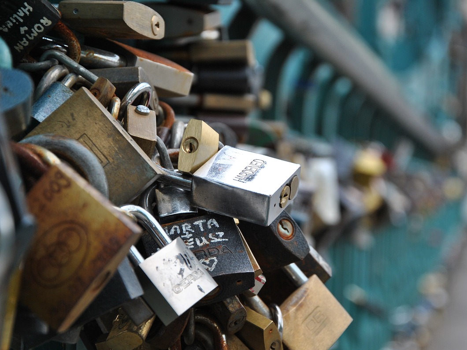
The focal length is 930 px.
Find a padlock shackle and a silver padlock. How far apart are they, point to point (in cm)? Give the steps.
Padlock shackle: at (69, 64), depth: about 41.3 cm
Silver padlock: at (240, 185), depth: about 39.1 cm
Offset across the image: about 9.4 cm
Depth offset = 41.3 - 39.1 = 2.2 cm
Distance = sqrt(offset across the image^2 + depth offset^2) = sqrt(9.4^2 + 2.2^2) = 9.7 cm
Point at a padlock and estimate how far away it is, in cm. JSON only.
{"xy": [71, 244], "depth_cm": 32.3}
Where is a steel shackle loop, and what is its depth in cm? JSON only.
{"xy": [148, 223], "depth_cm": 38.2}
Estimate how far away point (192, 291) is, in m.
0.37
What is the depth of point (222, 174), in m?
0.40
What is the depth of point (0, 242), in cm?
28.6
